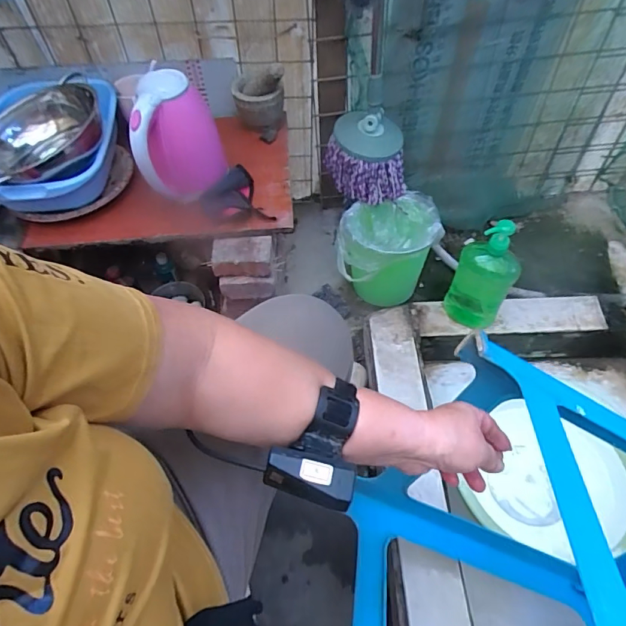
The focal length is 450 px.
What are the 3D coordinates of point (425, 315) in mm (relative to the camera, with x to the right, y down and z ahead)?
(256, 5, 1017)

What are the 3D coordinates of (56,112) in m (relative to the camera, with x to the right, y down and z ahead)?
(-0.496, -0.387, 0.867)

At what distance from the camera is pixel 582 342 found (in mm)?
1004

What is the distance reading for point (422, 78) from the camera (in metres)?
1.056

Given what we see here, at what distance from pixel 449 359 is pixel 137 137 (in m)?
0.811

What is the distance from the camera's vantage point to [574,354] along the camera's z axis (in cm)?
105.4

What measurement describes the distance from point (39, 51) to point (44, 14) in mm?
80

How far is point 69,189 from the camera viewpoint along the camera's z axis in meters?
0.818

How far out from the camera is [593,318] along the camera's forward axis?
986 millimetres

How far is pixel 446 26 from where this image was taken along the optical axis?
3.143 ft

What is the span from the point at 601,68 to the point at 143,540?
1289 millimetres

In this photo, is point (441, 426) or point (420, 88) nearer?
point (441, 426)

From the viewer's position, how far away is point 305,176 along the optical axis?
1295 mm

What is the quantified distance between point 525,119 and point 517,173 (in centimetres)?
16.9

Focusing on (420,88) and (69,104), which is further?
(420,88)

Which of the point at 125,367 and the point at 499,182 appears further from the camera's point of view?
the point at 499,182

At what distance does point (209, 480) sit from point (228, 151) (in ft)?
2.735

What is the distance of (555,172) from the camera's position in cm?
127.1

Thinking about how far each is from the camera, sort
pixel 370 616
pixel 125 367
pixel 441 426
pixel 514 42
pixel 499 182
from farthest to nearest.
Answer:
1. pixel 499 182
2. pixel 514 42
3. pixel 370 616
4. pixel 441 426
5. pixel 125 367

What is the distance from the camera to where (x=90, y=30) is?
3.084ft

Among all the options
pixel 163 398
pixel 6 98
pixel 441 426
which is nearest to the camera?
pixel 163 398

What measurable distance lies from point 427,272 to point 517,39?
0.567m

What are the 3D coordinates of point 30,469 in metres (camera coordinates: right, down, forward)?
(-0.125, 0.069, 0.197)
